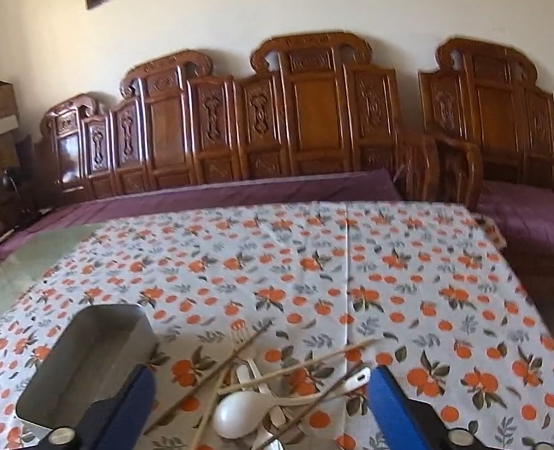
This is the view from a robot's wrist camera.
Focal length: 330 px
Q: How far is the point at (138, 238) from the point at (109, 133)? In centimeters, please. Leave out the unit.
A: 115.1
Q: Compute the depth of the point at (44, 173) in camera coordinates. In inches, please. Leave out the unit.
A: 69.0
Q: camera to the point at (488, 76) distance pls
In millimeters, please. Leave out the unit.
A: 1130
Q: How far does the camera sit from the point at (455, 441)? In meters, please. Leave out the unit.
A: 0.062
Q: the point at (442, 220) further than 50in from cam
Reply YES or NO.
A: NO
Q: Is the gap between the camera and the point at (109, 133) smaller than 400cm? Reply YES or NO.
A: YES
